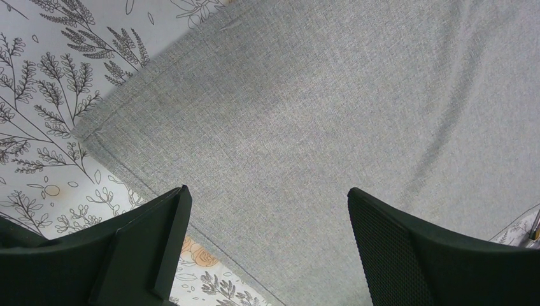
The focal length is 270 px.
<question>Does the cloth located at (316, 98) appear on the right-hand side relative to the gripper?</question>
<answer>Yes.</answer>
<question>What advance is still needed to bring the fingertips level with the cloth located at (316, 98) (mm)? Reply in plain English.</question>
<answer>The cloth located at (316, 98) is 109 millimetres ahead.</answer>
